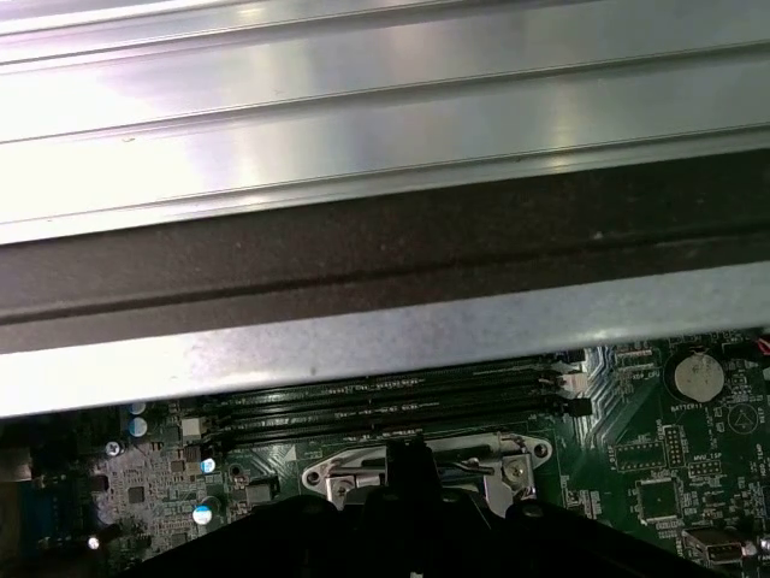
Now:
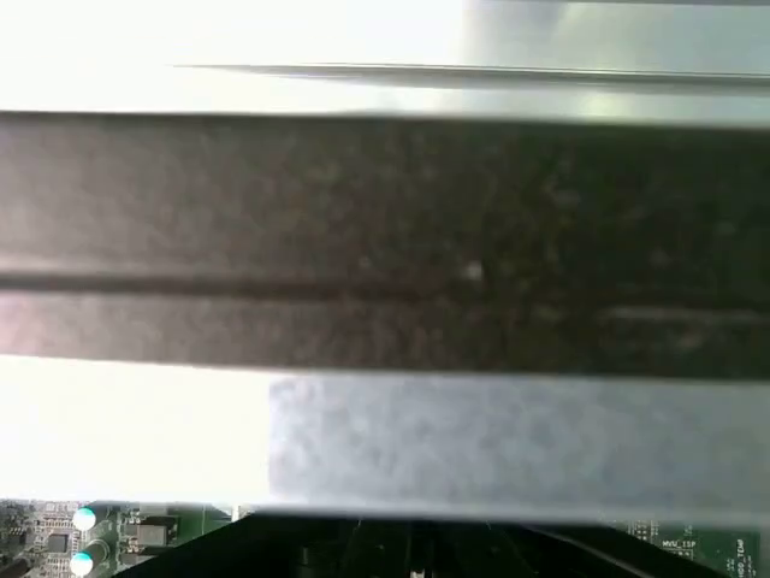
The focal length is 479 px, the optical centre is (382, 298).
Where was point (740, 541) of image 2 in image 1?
[758, 445]
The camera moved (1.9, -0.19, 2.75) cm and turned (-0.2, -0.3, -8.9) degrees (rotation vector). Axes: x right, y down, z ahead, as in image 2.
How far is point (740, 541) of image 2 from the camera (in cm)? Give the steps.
Same point in image 1: (758, 445)
Lens distortion: small
Corrected for the turn = (758, 445) rotated by (0.2, 0.3, 8.9) degrees = (734, 500)
Disparity in y = 500 - 541 = -41 px
Pixels from centre = 500 - 298 = 202 px
Depth = (focal length × move down - pixels from centre × move ahead) / disparity = (479 × (-0.19) - 202 × 2.75) / (-41) = (-91.01 - 555.5) / (-41) = -646.51 / (-41) = 15.8 cm
